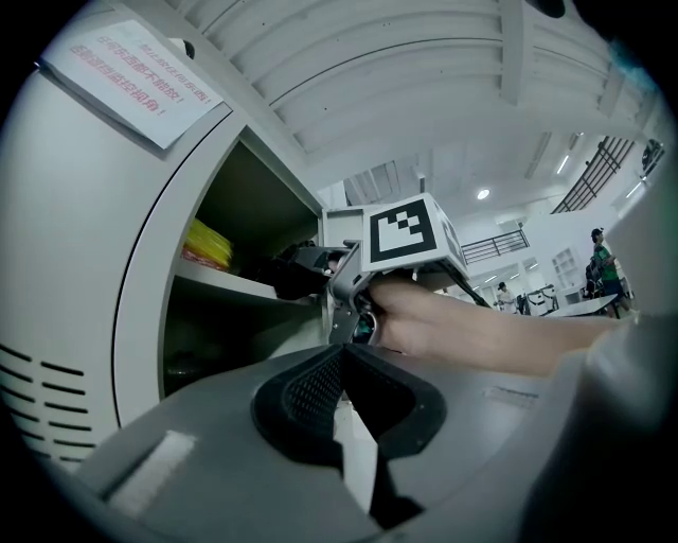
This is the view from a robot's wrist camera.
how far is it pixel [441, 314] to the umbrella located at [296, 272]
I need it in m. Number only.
0.199
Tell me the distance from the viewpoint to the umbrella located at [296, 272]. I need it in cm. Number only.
24.0
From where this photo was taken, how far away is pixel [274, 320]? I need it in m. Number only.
0.385
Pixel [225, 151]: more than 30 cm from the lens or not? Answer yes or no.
No
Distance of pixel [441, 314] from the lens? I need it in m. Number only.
0.130
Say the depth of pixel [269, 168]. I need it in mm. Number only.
245
